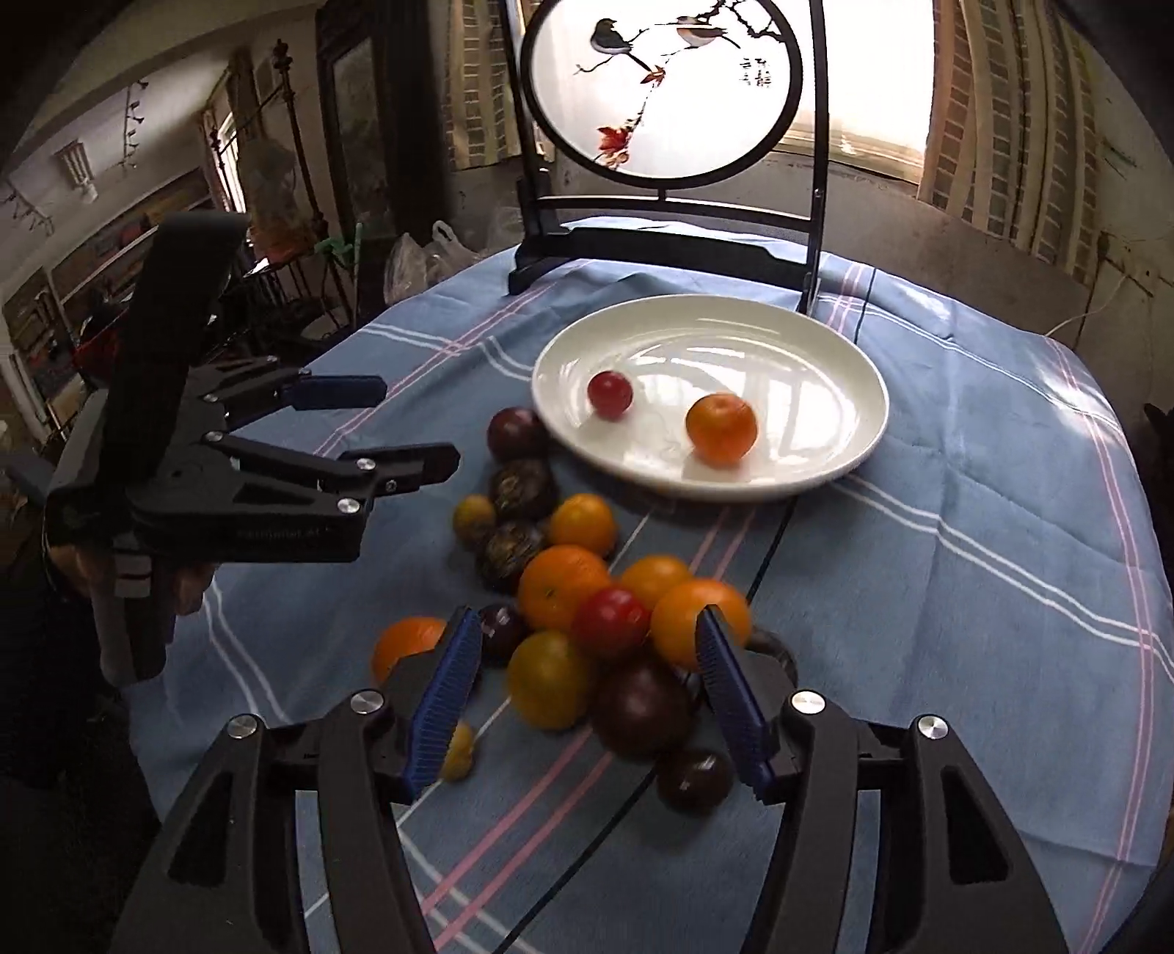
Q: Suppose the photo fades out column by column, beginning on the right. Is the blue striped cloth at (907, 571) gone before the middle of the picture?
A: yes
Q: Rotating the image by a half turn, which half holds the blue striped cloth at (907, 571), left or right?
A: left
